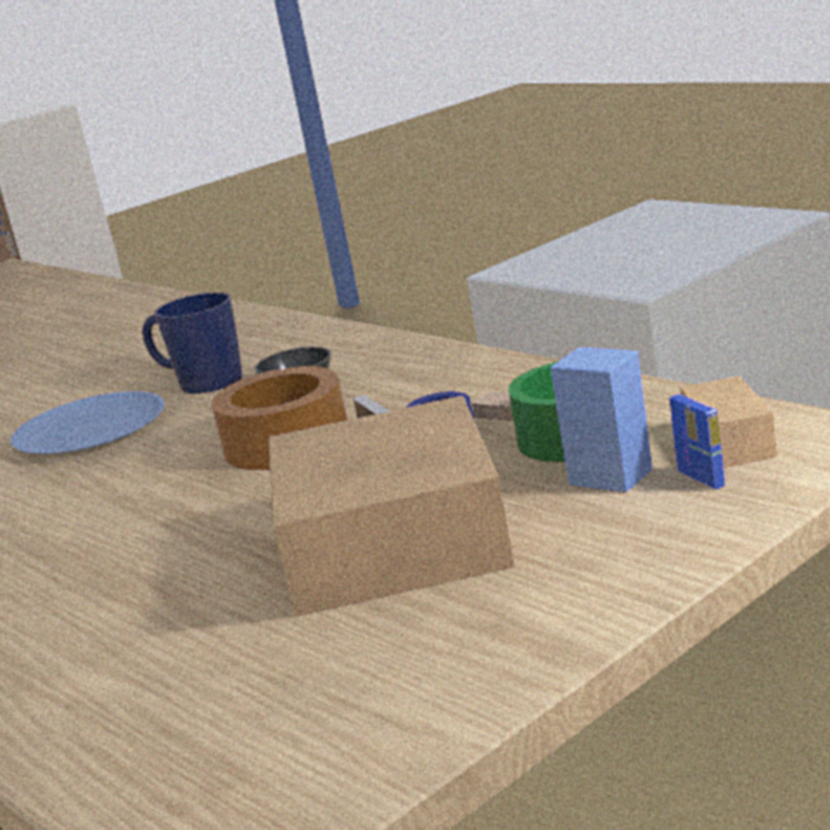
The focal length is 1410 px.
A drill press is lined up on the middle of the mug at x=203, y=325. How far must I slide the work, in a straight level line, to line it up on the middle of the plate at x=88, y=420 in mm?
132
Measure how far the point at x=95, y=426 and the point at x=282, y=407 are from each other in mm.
259
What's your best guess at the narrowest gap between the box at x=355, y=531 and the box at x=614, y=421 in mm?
60
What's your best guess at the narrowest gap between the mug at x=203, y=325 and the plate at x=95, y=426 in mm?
30
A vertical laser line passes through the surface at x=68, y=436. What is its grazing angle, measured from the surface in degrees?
90
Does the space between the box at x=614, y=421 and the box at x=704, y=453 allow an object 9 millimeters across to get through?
Yes
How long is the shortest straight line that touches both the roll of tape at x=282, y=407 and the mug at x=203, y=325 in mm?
127
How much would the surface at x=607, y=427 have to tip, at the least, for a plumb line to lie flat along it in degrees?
1
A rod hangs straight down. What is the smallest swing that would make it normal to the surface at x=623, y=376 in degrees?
89
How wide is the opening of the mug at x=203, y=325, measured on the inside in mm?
68
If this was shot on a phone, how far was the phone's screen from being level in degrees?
69
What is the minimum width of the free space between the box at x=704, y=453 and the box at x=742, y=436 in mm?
10
